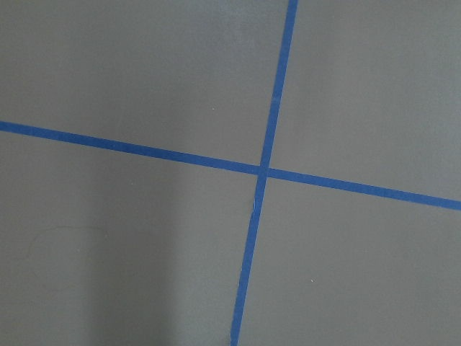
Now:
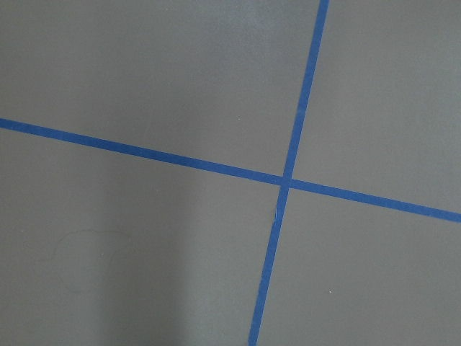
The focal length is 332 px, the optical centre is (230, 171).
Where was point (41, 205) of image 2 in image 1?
[15, 203]
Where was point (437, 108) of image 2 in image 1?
[414, 92]
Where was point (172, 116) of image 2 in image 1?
[145, 108]
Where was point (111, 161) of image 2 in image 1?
[84, 155]
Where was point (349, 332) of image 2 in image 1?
[332, 320]
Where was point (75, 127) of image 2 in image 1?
[47, 122]
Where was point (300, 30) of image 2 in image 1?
[272, 17]
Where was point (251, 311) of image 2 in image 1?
[232, 302]
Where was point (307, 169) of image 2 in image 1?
[284, 157]
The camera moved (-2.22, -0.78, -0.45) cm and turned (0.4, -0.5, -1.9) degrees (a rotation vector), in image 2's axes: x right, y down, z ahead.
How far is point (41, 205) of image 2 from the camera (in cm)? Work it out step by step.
Match in image 1: (15, 203)
Lens distortion: small
With the camera's turn undone = (15, 203) rotated by (-0.4, 0.5, 1.9) degrees = (18, 198)
Shift in x = 18 − 41 = -23 px
Pixels from centre = 18 − 230 = -212 px
Depth = (focal length × move right − pixels from centre × move ahead) / shift = (332 × (-2.22) − (-212) × (-0.45)) / (-23) = (-737.04 − 95.4) / (-23) = -832.44 / (-23) = 36.2 cm
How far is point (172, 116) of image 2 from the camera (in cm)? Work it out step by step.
Match in image 1: (145, 108)
Lens distortion: small
With the camera's turn undone = (145, 108) rotated by (-0.4, 0.5, 1.9) degrees = (150, 108)
Shift in x = 150 − 172 = -22 px
Pixels from centre = 150 − 230 = -80 px
Depth = (focal length × move right − pixels from centre × move ahead) / shift = (332 × (-2.22) − (-80) × (-0.45)) / (-22) = (-737.04 − 36) / (-22) = -773.04 / (-22) = 35.1 cm
